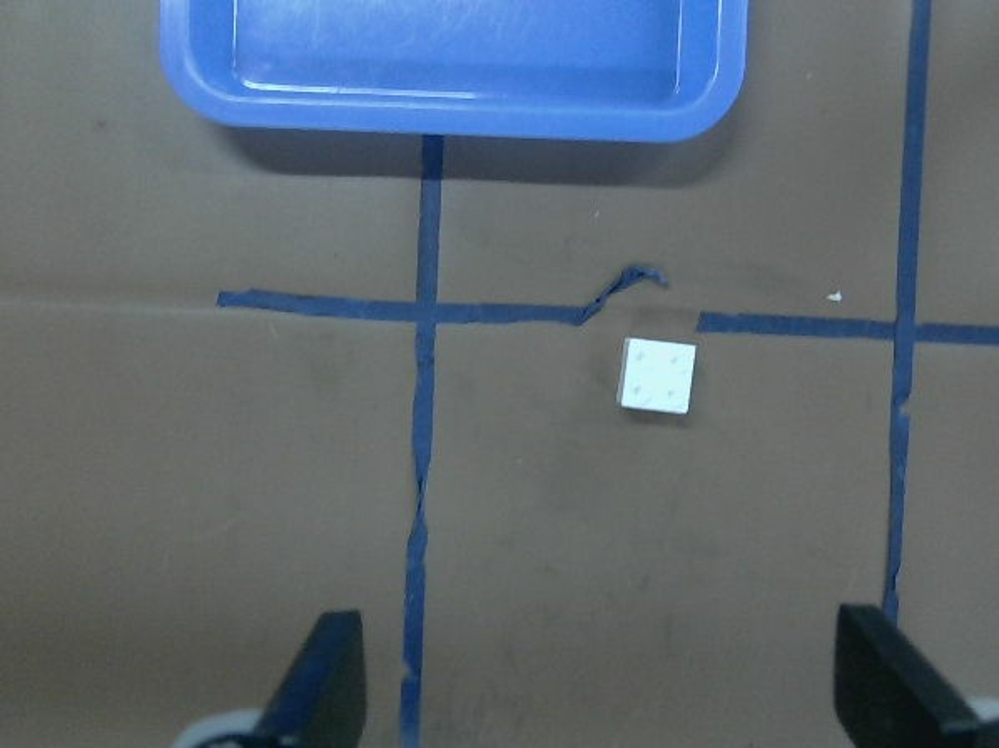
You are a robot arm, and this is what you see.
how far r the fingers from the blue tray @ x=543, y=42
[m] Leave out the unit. 0.299
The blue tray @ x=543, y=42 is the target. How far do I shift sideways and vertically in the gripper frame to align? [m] 0.010 to the left and 0.186 up
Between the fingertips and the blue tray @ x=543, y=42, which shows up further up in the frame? the blue tray @ x=543, y=42
